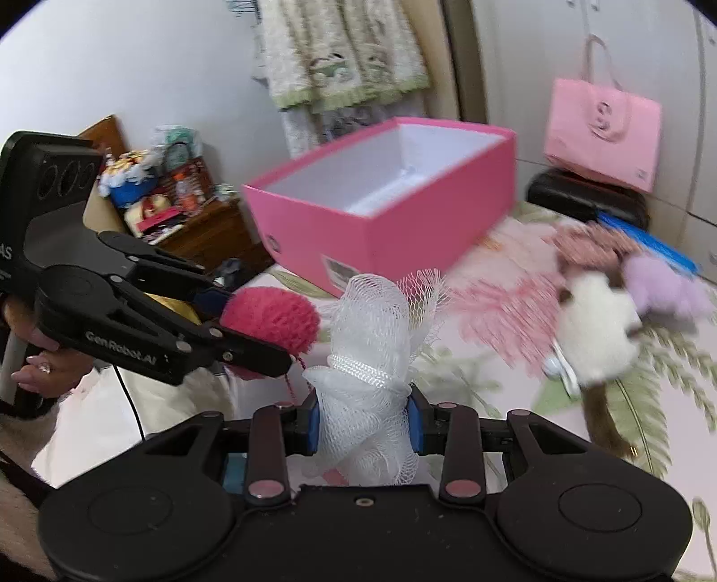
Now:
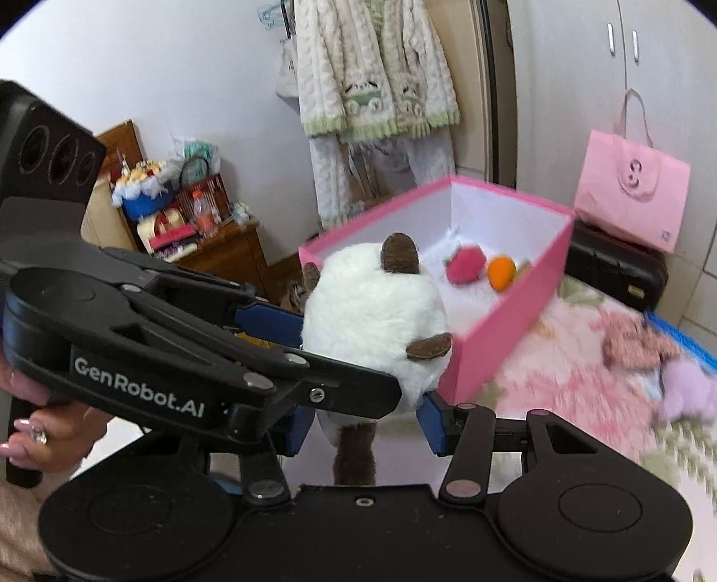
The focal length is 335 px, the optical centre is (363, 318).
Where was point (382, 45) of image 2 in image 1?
[346, 19]
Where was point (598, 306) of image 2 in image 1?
[554, 223]
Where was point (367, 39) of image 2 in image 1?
[329, 14]
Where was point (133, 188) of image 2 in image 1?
[118, 177]
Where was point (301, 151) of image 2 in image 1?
[277, 127]
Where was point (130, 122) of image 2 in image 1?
[112, 117]
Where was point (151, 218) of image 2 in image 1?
[138, 204]
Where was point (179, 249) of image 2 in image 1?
[166, 229]
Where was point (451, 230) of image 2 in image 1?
[404, 171]
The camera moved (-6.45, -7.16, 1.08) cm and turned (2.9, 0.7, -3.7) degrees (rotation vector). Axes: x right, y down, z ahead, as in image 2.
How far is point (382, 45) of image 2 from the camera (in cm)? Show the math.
Same point in image 1: (346, 19)
Lens distortion: too large to triangulate
Estimated depth ≈ 79.1 cm
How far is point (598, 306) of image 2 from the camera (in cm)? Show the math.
Same point in image 1: (554, 223)
Lens distortion: too large to triangulate
Estimated depth ≈ 36.8 cm
